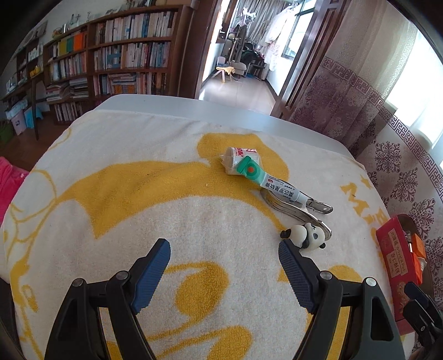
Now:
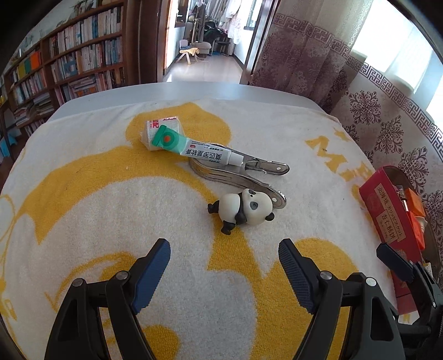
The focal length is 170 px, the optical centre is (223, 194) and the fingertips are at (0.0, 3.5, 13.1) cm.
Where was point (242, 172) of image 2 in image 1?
[304, 209]
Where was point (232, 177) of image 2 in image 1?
[296, 211]
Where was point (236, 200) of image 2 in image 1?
[304, 231]
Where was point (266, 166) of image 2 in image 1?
[316, 205]
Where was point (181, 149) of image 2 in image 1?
[261, 181]
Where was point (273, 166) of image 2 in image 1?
[322, 206]
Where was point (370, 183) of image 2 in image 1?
[385, 227]
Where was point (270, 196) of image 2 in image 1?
[323, 230]
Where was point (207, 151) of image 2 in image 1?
[283, 188]
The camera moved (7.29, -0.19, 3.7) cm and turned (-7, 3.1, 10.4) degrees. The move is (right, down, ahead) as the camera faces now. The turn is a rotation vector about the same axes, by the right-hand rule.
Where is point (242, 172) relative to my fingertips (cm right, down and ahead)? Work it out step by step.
Match in image 1: (304, 209)
Lens distortion: too large to triangulate
Depth ~ 16.7 cm
Right of the camera = (x - centre x) * depth / focal length = (242 - 223) * 16.7 / 170 = 1.9 cm
Down from the camera = (y - centre y) * depth / focal length = (172 - 194) * 16.7 / 170 = -2.2 cm
Offset = (right, down, depth) - fingertips = (1.9, -2.2, 16.7) - (0.0, 3.5, 13.1) = (1.9, -5.7, 3.6) cm
Would closing now pinch that exact spot? no
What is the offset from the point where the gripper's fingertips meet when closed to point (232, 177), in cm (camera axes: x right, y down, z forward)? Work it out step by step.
Match in image 1: (296, 211)
Lens distortion: too large to triangulate
Depth ~ 16.9 cm
Right of the camera = (x - centre x) * depth / focal length = (232 - 223) * 16.9 / 170 = 0.9 cm
Down from the camera = (y - centre y) * depth / focal length = (177 - 194) * 16.9 / 170 = -1.7 cm
Offset = (right, down, depth) - fingertips = (0.9, -1.7, 16.9) - (0.0, 3.5, 13.1) = (0.9, -5.2, 3.8) cm
Would closing now pinch that exact spot? no
